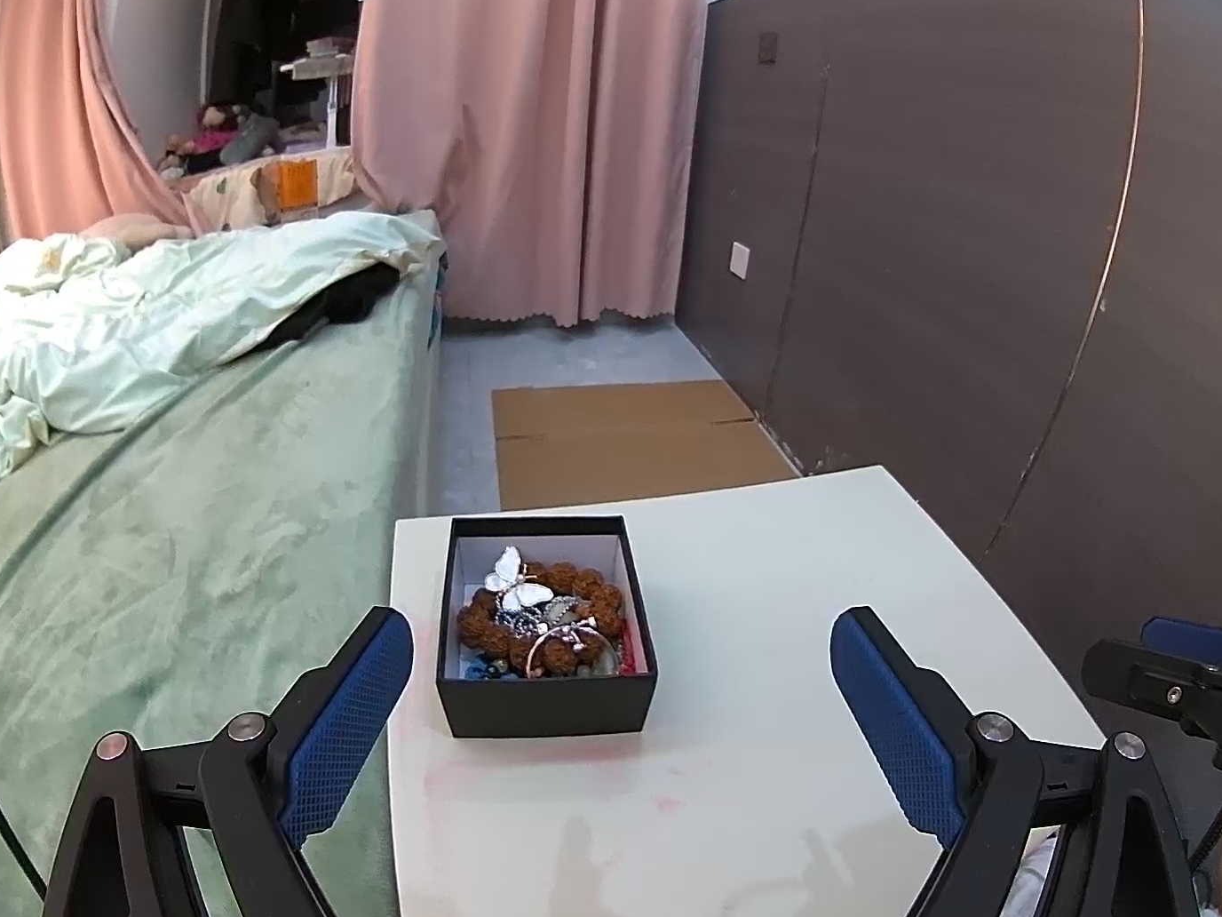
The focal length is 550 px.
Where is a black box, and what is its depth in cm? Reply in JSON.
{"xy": [547, 707], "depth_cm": 24.8}
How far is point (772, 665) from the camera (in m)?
0.317
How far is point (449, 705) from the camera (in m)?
0.237
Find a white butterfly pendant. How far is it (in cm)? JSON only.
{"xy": [517, 594], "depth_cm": 32.1}
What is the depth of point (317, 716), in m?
0.069
